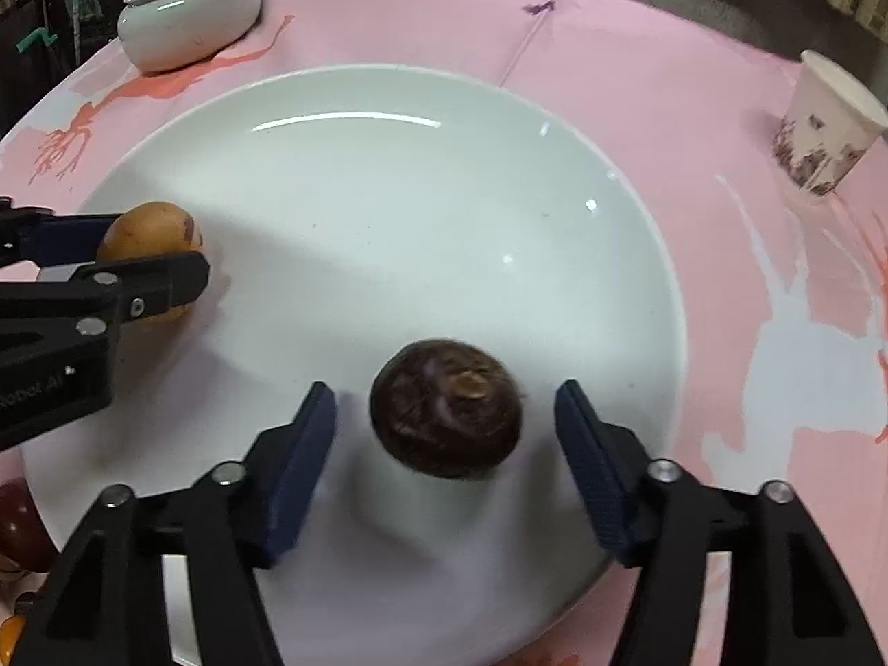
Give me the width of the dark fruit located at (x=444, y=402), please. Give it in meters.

Roughly 0.042 meters

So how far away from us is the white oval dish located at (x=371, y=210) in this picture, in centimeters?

Roughly 17.8 centimeters

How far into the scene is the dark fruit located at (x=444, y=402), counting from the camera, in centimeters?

Roughly 10.9 centimeters

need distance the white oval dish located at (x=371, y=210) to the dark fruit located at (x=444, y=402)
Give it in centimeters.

Roughly 9.8 centimeters

